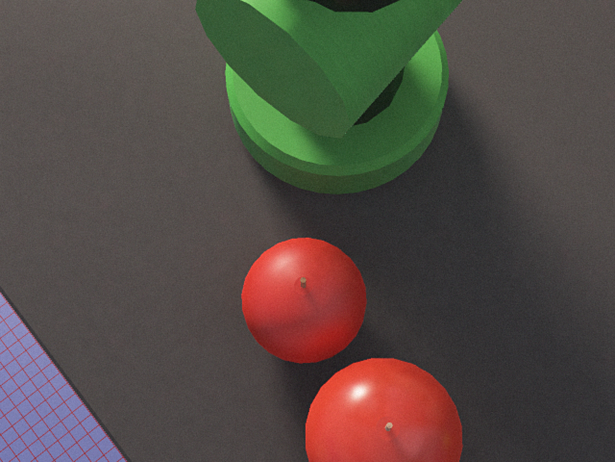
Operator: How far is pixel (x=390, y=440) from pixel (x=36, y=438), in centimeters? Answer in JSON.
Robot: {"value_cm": 107.6}
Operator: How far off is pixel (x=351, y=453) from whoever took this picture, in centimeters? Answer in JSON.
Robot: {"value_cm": 44.5}
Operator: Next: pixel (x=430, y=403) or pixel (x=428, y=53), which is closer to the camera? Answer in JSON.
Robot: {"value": "pixel (x=430, y=403)"}
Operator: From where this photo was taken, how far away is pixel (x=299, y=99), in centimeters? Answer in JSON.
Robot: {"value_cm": 45.9}
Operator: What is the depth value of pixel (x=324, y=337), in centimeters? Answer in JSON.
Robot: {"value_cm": 47.8}
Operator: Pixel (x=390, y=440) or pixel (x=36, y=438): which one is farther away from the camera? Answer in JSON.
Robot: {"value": "pixel (x=36, y=438)"}
